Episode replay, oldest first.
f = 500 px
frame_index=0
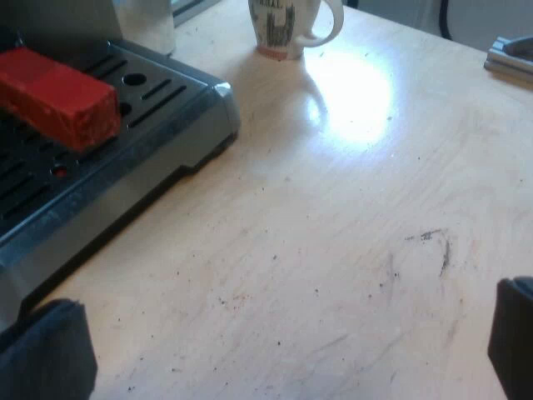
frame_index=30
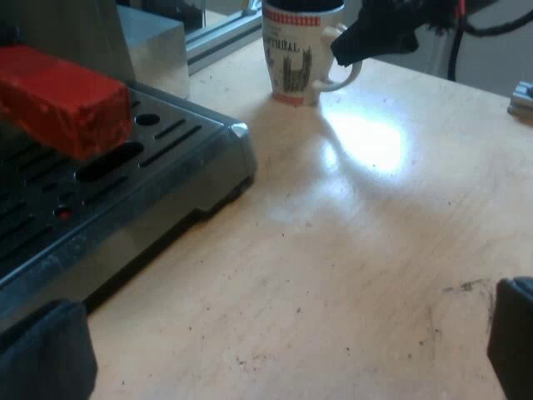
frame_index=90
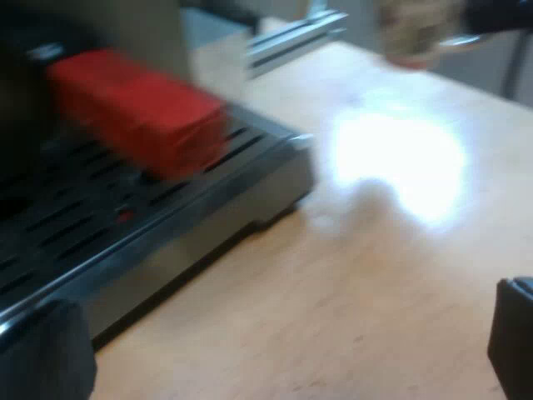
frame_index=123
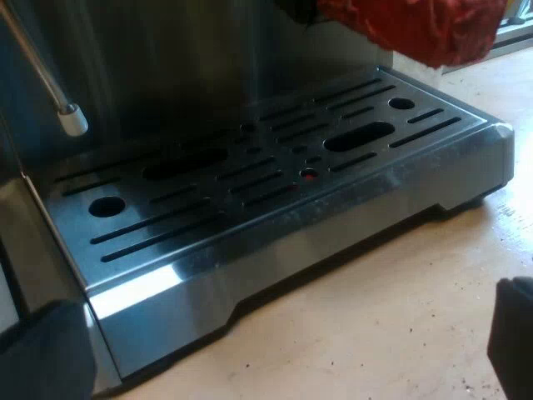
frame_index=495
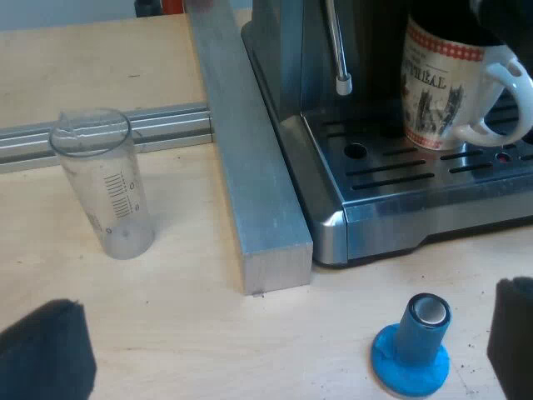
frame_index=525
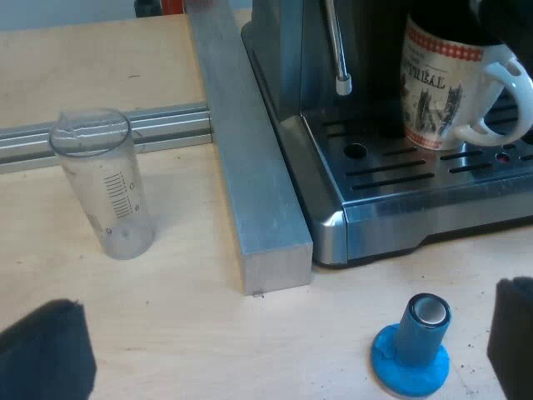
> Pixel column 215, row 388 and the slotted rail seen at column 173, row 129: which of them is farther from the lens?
the slotted rail seen at column 173, row 129
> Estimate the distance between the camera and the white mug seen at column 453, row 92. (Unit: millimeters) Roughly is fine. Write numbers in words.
three hundred fifty-six millimetres
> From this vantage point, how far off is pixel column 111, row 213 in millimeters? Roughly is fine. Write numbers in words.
three hundred sixty-one millimetres
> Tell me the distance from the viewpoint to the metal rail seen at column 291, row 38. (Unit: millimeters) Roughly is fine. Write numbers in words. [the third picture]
six hundred twenty-one millimetres
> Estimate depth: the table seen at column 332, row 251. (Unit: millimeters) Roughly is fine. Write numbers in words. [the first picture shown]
three hundred eighty-one millimetres
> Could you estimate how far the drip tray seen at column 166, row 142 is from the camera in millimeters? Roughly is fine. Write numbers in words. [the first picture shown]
three hundred seventy-eight millimetres
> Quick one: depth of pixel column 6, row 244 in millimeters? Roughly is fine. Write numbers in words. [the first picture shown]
three hundred millimetres
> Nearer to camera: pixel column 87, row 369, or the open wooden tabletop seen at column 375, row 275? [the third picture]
pixel column 87, row 369
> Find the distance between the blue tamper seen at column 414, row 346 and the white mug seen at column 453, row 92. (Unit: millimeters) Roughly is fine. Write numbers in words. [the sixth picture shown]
one hundred seventy-seven millimetres
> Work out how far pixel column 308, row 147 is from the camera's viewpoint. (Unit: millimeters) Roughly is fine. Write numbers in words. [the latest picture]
four hundred sixteen millimetres
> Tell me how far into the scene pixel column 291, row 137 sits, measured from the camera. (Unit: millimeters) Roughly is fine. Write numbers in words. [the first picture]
four hundred sixty-nine millimetres
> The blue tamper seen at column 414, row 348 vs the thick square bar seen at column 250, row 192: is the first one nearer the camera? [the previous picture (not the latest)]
yes
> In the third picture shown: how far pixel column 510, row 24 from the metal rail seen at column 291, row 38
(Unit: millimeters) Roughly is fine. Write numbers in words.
two hundred eighty-nine millimetres
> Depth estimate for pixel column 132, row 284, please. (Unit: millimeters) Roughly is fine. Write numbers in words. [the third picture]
two hundred eighty-one millimetres
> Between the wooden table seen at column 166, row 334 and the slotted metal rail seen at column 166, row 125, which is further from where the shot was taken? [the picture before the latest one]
the slotted metal rail
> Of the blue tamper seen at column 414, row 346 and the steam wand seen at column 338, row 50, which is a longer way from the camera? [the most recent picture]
the steam wand
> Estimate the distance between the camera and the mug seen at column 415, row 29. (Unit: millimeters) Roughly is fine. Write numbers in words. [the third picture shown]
three hundred eighty-five millimetres
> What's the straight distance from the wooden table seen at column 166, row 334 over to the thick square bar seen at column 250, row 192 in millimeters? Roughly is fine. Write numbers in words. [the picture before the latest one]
one hundred nineteen millimetres
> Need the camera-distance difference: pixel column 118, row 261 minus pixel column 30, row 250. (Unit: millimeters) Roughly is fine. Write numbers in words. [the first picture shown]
fifty-nine millimetres
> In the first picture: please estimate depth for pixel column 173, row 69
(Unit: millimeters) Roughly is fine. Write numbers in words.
four hundred thirty-one millimetres
